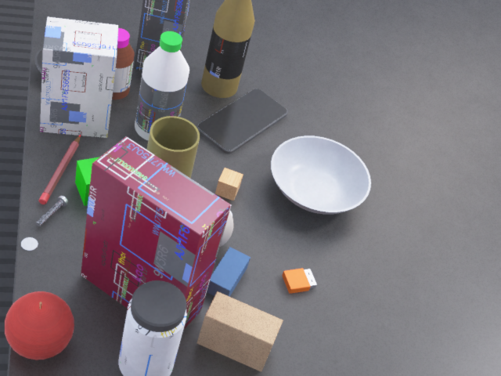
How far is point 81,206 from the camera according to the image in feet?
3.913

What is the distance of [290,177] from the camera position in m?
1.306

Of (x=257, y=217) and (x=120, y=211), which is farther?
(x=257, y=217)

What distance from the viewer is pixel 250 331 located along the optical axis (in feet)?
3.398

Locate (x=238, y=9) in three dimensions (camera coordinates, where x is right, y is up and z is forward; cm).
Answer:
(-1.8, 26.4, 128.4)

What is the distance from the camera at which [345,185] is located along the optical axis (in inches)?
51.63

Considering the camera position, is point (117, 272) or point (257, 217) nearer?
point (117, 272)

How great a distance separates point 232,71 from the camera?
1.362 meters

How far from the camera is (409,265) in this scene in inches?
48.93

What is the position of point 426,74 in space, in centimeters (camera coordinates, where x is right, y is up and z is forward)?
(31.4, 20.4, 155.4)

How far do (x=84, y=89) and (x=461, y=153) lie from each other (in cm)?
62.2

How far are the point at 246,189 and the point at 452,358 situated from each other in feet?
1.233

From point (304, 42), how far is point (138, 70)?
31.8 cm

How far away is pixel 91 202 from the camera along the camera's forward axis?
1009mm

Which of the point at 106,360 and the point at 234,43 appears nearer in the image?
the point at 106,360

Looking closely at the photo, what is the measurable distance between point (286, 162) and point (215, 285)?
26.7cm

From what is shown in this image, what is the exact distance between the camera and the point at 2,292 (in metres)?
1.805
